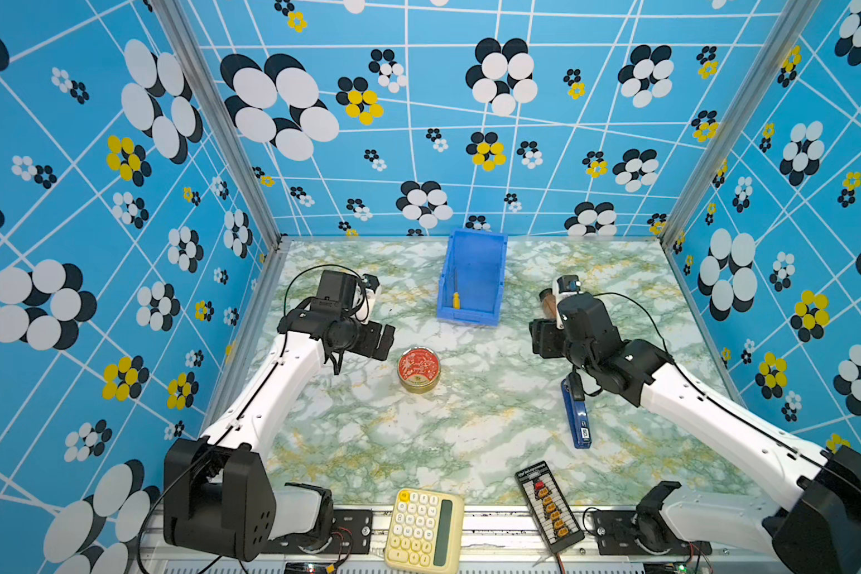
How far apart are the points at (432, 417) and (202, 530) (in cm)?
52.6
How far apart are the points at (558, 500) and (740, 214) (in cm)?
77.4
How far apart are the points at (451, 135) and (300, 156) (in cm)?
39.3
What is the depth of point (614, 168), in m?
1.083
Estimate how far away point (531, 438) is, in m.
0.866
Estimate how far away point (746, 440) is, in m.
0.452
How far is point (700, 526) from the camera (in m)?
0.577
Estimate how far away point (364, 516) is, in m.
0.763
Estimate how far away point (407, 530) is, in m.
0.733
